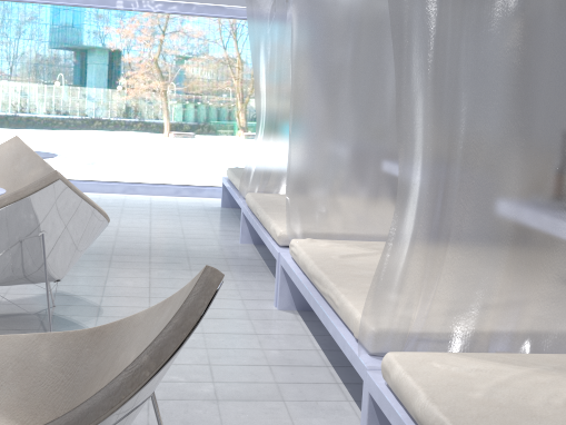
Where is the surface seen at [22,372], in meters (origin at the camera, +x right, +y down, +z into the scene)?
(-0.66, 0.40, 2.58)

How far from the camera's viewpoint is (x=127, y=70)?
38.5ft

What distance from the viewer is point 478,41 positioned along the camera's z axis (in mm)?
3064

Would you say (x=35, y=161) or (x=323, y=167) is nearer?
(x=323, y=167)

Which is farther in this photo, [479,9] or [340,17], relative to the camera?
[340,17]

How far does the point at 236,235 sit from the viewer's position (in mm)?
7876

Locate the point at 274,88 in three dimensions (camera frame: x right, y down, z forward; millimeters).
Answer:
(-66, -933, 7386)

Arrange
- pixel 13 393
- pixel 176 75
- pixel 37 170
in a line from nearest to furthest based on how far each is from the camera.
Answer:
1. pixel 13 393
2. pixel 37 170
3. pixel 176 75

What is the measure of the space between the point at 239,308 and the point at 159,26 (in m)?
7.10

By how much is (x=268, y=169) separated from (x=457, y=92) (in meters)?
4.44

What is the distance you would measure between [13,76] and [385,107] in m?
7.34

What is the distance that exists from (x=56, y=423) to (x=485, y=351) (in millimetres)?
1648

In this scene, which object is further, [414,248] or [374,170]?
[374,170]

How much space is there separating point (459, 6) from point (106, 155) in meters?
9.17

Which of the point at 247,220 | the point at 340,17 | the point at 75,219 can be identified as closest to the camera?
the point at 75,219

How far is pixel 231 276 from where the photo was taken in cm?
616

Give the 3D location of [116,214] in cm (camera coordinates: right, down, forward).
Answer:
(-145, 1, 871)

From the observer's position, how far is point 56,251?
4539mm

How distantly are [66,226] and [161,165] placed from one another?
24.6ft

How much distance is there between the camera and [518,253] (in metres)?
3.15

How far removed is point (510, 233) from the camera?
312 centimetres

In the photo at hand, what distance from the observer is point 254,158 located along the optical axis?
24.6ft

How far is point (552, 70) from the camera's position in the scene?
3.10 metres
